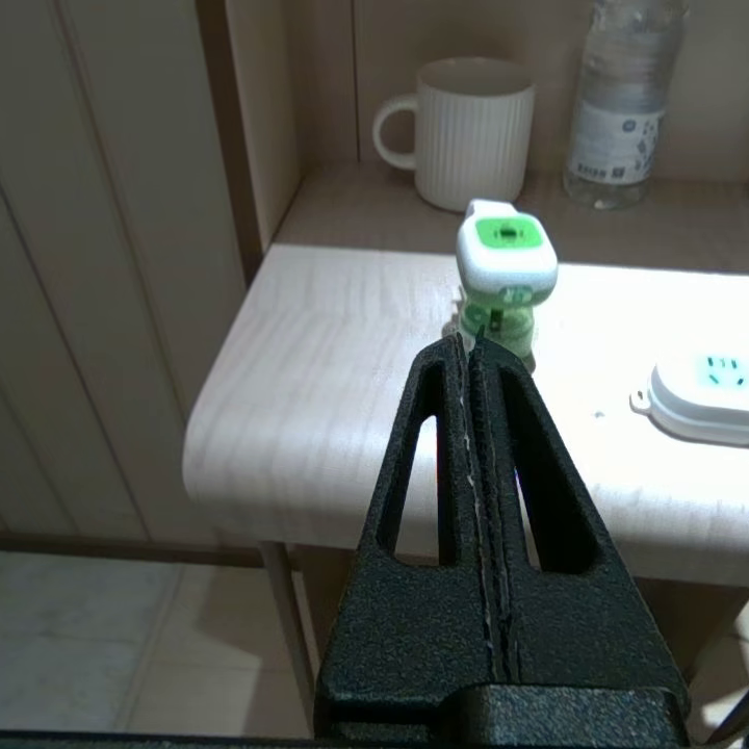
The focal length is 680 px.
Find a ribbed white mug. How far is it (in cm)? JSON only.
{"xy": [472, 100], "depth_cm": 47.5}
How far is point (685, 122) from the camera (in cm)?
54.8
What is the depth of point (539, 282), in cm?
35.4
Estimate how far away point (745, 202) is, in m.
0.552
